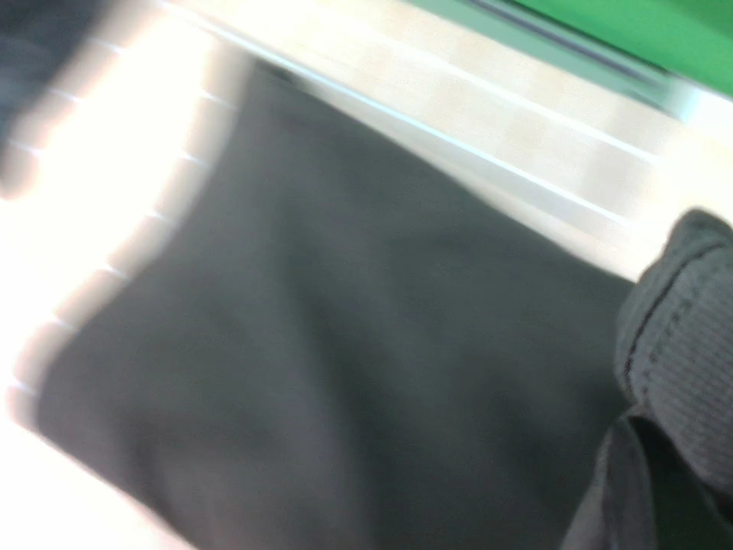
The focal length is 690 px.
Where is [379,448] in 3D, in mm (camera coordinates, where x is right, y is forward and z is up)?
(6, 329, -83)

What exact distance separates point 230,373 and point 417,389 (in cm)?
9.4

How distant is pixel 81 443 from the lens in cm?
35.7

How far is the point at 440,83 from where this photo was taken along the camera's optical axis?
0.380 meters

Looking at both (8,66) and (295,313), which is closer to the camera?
(295,313)

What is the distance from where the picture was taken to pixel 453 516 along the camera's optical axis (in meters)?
0.314

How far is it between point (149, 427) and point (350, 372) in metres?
0.102

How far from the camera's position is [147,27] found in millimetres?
422

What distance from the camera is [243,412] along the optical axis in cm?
34.4

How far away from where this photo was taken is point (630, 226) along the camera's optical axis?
34.1cm

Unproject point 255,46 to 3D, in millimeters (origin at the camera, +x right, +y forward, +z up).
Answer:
(-63, 406, 130)

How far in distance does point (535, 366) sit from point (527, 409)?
0.070 feet

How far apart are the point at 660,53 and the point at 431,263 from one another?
0.535 ft

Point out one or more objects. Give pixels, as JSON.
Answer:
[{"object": "ribbed hem", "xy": [707, 343]}]

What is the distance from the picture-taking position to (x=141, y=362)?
0.364 meters

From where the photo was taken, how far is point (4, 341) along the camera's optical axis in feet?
1.261

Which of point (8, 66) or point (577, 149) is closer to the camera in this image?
point (577, 149)
